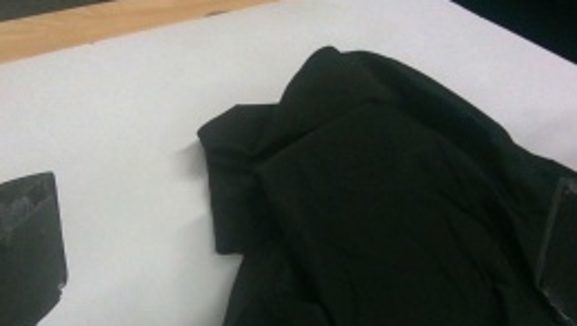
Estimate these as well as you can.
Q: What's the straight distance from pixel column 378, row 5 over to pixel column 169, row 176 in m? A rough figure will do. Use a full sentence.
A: The distance from pixel column 378, row 5 to pixel column 169, row 176 is 0.35 m.
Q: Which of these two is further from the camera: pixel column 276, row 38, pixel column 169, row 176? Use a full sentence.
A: Of the two, pixel column 276, row 38 and pixel column 169, row 176, the farther is pixel column 276, row 38.
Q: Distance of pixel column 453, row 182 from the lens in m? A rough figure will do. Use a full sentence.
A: Seen from the camera, pixel column 453, row 182 lies at a depth of 0.24 m.
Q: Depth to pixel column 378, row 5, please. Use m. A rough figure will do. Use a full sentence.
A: The picture puts pixel column 378, row 5 at a depth of 0.53 m.
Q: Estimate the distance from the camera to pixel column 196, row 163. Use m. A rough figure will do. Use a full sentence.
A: Pixel column 196, row 163 lies at roughly 0.29 m from the camera.
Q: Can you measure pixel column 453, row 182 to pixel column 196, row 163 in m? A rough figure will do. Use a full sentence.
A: The distance of pixel column 453, row 182 from pixel column 196, row 163 is about 0.15 m.
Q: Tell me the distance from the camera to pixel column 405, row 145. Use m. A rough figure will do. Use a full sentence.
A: In this image, the depth of pixel column 405, row 145 is roughly 0.25 m.
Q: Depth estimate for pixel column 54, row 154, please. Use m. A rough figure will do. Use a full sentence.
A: From the viewpoint of this photo, pixel column 54, row 154 is 0.28 m away.
